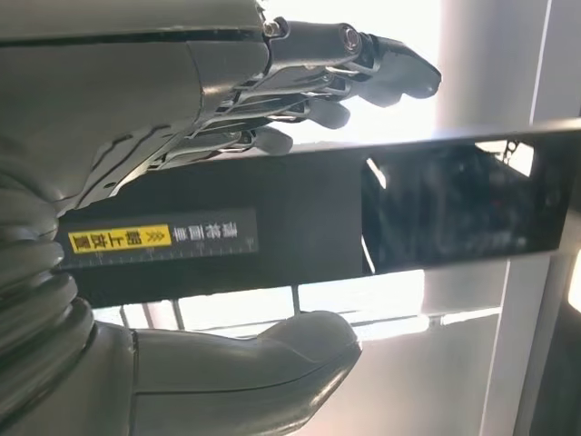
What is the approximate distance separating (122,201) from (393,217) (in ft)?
0.767

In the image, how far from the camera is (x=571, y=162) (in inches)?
12.34

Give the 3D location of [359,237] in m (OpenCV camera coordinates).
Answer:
(0.064, 0.018, 0.355)

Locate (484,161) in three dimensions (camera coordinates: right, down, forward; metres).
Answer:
(0.165, -0.048, 0.319)

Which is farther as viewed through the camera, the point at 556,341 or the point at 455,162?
the point at 556,341

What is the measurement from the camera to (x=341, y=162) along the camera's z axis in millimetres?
326

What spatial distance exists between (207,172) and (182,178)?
21mm

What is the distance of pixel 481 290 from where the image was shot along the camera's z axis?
1.486m

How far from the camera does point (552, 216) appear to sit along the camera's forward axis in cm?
33.5

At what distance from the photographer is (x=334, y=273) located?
0.372m

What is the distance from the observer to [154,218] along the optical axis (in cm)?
34.8

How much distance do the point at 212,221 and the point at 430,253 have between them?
202mm

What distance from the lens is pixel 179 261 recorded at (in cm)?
36.6

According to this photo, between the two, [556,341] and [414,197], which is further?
[556,341]

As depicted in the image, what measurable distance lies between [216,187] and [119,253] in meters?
0.110

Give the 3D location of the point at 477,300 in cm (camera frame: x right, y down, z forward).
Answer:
(74.9, 32.9, 150.6)

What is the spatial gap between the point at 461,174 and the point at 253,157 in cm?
17.7

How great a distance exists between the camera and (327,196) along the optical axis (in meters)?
0.339

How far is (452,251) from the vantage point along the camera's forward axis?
0.357m

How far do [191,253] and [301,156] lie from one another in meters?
0.135
